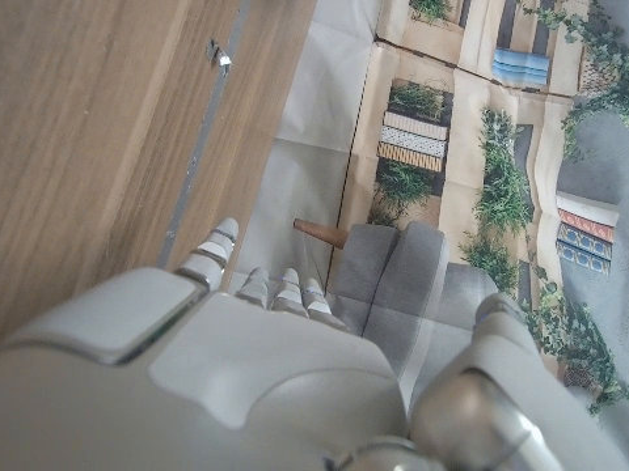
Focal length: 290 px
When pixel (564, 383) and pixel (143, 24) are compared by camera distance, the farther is pixel (564, 383).
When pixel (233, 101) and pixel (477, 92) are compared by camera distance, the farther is pixel (477, 92).
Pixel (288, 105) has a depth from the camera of 0.552 m.
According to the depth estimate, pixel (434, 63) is 0.584 m from the camera.
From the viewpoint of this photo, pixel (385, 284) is 0.515 m away.
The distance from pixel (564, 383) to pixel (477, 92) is 0.541 m.
